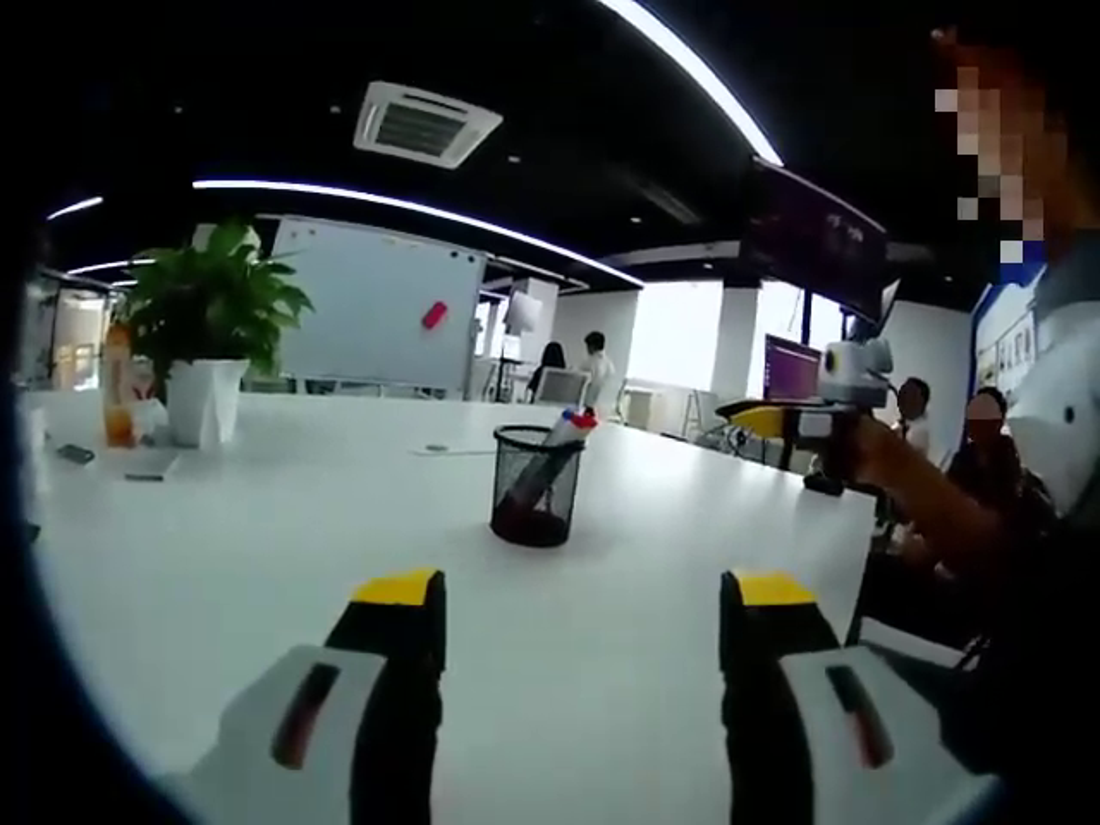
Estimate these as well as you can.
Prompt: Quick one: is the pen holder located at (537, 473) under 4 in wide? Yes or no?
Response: Yes.

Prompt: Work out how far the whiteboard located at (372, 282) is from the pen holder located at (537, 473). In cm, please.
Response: 123.7 cm.

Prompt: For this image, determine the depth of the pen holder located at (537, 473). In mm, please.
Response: 313 mm.

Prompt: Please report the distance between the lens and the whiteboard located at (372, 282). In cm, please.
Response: 114.7 cm.

